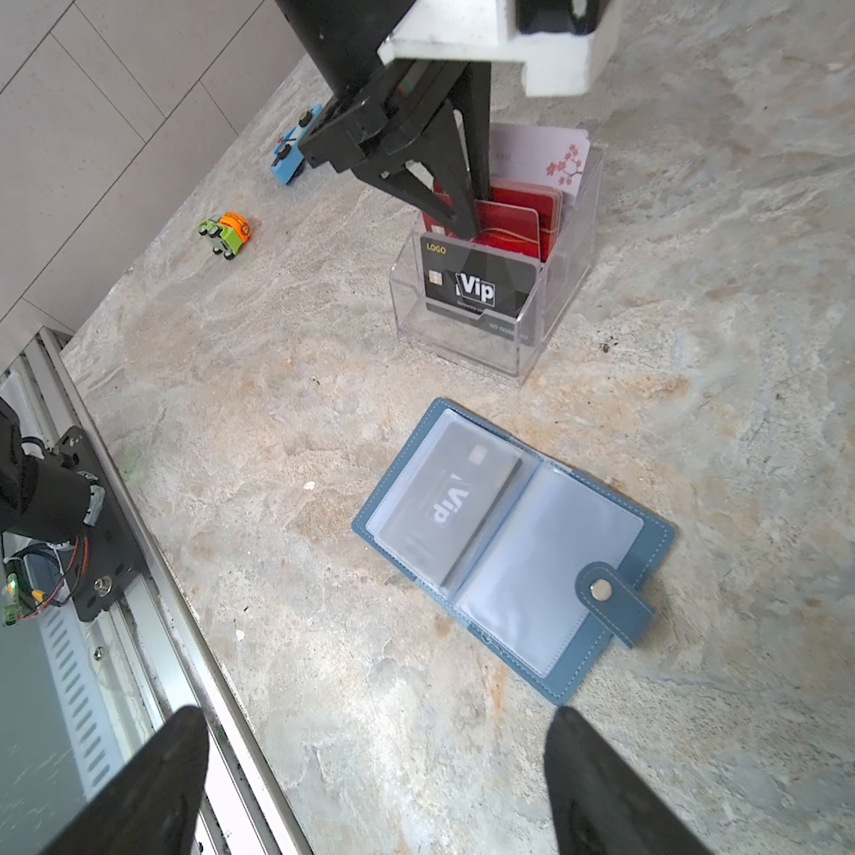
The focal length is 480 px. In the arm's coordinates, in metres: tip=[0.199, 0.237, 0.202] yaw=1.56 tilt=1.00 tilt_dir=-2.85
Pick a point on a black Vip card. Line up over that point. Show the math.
Black Vip card: pixel (477, 286)
Going straight down, the gripper lands at: (517, 722)
Gap right in the picture ≈ 0.016 m (measured in the arm's xy plane; from this camera angle, the point appears left of the landing spot)
Gap up in the picture ≈ 0.237 m
Picture right, in the arm's axes = (cos(yaw), sin(yaw)) = (cos(1.56), sin(1.56)) = (0.011, 1.000)
Picture up, in the arm's axes = (-sin(yaw), cos(yaw)) = (-1.000, 0.011)
Move = gap right * picture right + gap up * picture up = 0.016 * (0.011, 1.000) + 0.237 * (-1.000, 0.011) = (-0.237, 0.019) m
New position = tip + move = (0.199, 0.237) + (-0.237, 0.019) = (-0.038, 0.256) m
Length of the move = sqrt((-0.237)^2 + 0.019^2) = 0.238 m
Lined up before the move (within 0.02 m)? 0.238 >= 0.02, so no
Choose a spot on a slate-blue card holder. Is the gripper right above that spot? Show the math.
Slate-blue card holder: pixel (514, 547)
Going straight down, the gripper lands at: (517, 722)
Gap right in the picture ≈ 0.012 m
Gap up in the picture ≈ 0.082 m
Picture right, in the arm's axes = (cos(yaw), sin(yaw)) = (cos(1.56), sin(1.56)) = (0.011, 1.000)
Picture up, in the arm's axes = (-sin(yaw), cos(yaw)) = (-1.000, 0.011)
Move = gap right * picture right + gap up * picture up = 0.012 * (0.011, 1.000) + 0.082 * (-1.000, 0.011) = (-0.082, 0.013) m
New position = tip + move = (0.199, 0.237) + (-0.082, 0.013) = (0.117, 0.250) m
Length of the move = sqrt((-0.082)^2 + 0.013^2) = 0.083 m
Lined up (within 0.02 m)? 0.083 >= 0.02, so no
